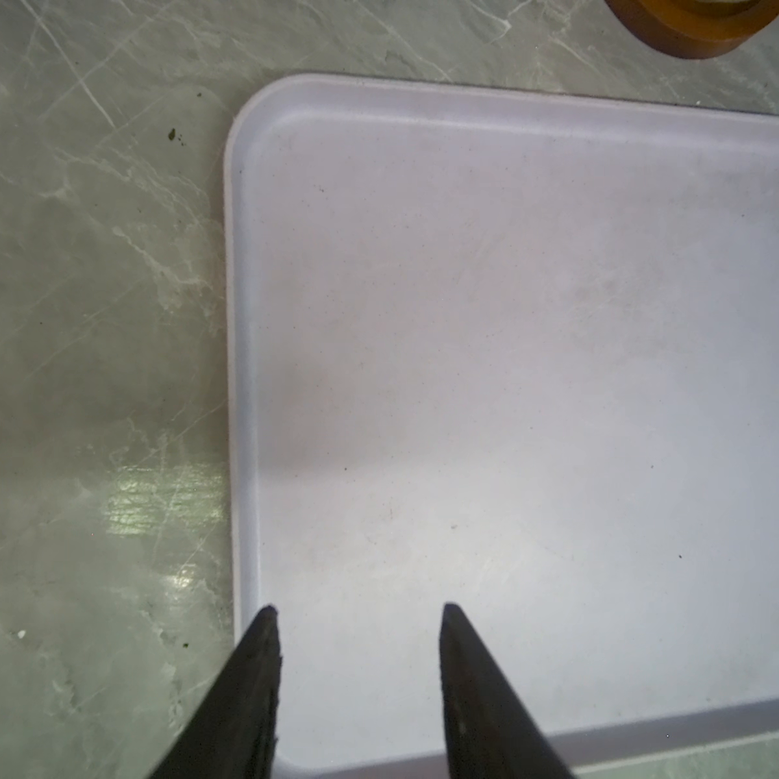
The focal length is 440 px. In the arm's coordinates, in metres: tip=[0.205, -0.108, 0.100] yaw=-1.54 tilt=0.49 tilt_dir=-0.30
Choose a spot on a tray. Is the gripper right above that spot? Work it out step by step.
Tray: at (611, 342)
Where the gripper would land: (320, 513)
Offset right in the picture ≈ 0.133 m
Offset up in the picture ≈ 0.067 m
Picture right, in the arm's axes = (cos(yaw), sin(yaw)) = (cos(-1.54), sin(-1.54)) = (0.031, -1.000)
Picture up, in the arm's axes = (-sin(yaw), cos(yaw)) = (1.000, 0.031)
Move = offset right × picture right + offset up × picture up = 0.133 × (0.031, -1.000) + 0.067 × (1.000, 0.031) = (0.071, -0.131) m
Goal = tip + move = (0.205, -0.108) + (0.071, -0.131) = (0.276, -0.239) m
Length of the move = √(0.071² + (-0.131)²) = 0.149 m
Lined up (within 0.02 m)? 0.149 ≥ 0.02, so no
